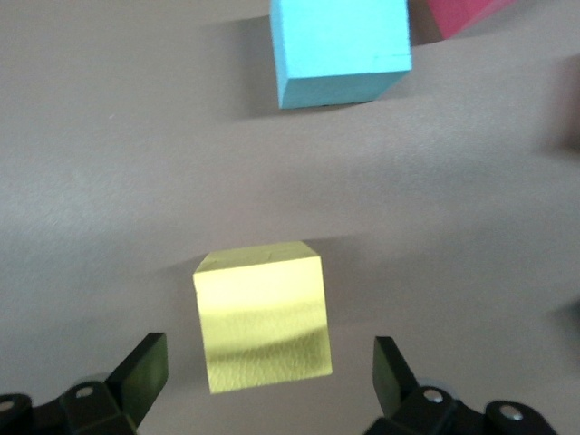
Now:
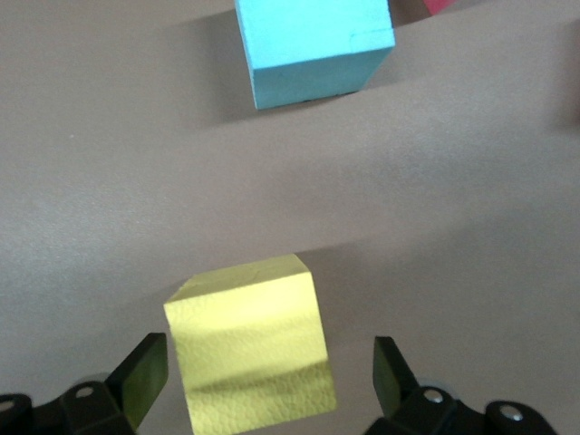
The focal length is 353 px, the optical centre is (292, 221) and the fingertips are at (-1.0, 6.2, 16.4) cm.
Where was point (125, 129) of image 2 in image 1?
[160, 114]
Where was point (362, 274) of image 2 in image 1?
[359, 264]
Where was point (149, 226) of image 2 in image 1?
[175, 204]
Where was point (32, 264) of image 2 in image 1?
[65, 229]
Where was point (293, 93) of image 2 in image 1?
[315, 99]
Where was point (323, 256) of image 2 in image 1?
[327, 245]
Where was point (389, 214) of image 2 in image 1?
[388, 213]
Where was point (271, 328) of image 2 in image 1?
[282, 302]
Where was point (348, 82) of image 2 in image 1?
[364, 94]
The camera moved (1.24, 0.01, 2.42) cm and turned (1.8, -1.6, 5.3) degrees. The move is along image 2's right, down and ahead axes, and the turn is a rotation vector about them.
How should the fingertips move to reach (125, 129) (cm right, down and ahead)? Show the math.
Same point in image 1: (160, 114)
Lens distortion: small
Corrected for the turn = (160, 114) rotated by (-1.8, 1.6, -5.3) degrees = (164, 139)
Shift in x = 164 - 125 = 39 px
Pixels from centre = 164 - 292 = -128 px
Depth = (focal length × move right - pixels from centre × move ahead) / shift = (353 × 1.24 - (-128) × 2.42) / 39 = (437.72 - (-309.76)) / 39 = 747.48 / 39 = 19.2 cm
Right of the camera ≈ -9.2 cm
Down from the camera ≈ -5.1 cm
Offset = (right, down, depth) - fingertips = (-9.2, -5.1, 19.2) - (-1.0, 6.2, 16.4) = (-8.2, -11.3, 2.8) cm
Between the fingers? no
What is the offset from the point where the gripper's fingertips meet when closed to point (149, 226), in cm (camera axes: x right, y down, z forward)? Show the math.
Same point in image 1: (175, 204)
Lens distortion: small
Corrected for the turn = (175, 204) rotated by (-1.8, 1.6, -5.3) degrees = (185, 226)
Shift in x = 185 - 149 = 36 px
Pixels from centre = 185 - 292 = -107 px
Depth = (focal length × move right - pixels from centre × move ahead) / shift = (353 × 1.24 - (-107) × 2.42) / 36 = (437.72 - (-258.94)) / 36 = 696.66 / 36 = 19.4 cm
Right of the camera = (x - centre x) × depth / focal length = (149 - 292) × 19.4 / 353 = -7.9 cm
Down from the camera = (y - centre y) × depth / focal length = (226 - 221) × 19.4 / 353 = 0.3 cm
Offset = (right, down, depth) - fingertips = (-7.9, 0.3, 19.4) - (-1.0, 6.2, 16.4) = (-6.9, -5.9, 3.0) cm
Between the fingers? no
